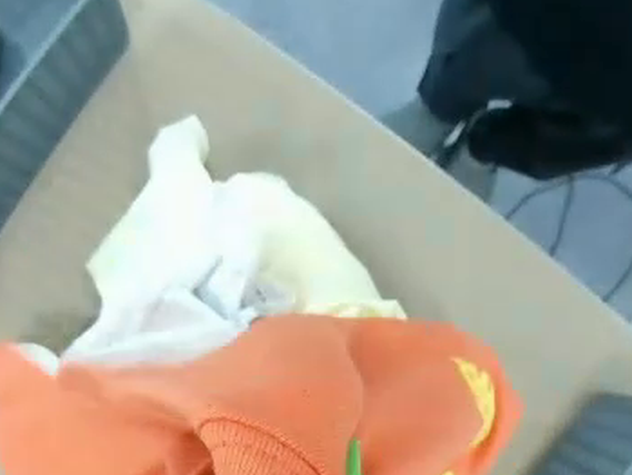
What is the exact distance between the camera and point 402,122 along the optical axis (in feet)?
4.55

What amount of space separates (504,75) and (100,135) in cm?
43.6

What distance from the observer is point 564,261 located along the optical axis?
140.0 cm

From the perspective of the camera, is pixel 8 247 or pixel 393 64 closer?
pixel 8 247

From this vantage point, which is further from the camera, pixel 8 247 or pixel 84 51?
pixel 8 247

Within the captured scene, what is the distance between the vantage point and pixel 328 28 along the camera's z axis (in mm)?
1413

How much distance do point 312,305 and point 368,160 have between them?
136mm

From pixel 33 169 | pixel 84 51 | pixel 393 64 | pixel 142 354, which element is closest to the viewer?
pixel 142 354

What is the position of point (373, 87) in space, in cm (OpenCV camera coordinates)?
(12.3, -32.6, 140.6)

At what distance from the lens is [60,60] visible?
0.40 m

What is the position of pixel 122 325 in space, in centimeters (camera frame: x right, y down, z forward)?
(-12.1, 5.3, 39.8)

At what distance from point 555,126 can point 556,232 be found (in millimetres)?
638

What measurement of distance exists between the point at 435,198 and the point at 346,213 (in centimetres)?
6.9

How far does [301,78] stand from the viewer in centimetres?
50.4

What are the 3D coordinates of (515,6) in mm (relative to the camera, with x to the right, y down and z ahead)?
(183, -221, 576)

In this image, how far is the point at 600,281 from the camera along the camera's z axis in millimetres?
1401

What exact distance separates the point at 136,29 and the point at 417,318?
1.042 ft

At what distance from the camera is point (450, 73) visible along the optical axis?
0.83 meters

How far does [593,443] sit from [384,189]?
246 mm

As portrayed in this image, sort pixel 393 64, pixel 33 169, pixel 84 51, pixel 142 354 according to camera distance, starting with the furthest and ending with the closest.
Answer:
pixel 393 64 → pixel 33 169 → pixel 84 51 → pixel 142 354

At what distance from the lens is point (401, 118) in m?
1.40

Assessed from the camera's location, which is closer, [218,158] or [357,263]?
[357,263]

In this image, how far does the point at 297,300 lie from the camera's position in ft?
1.39
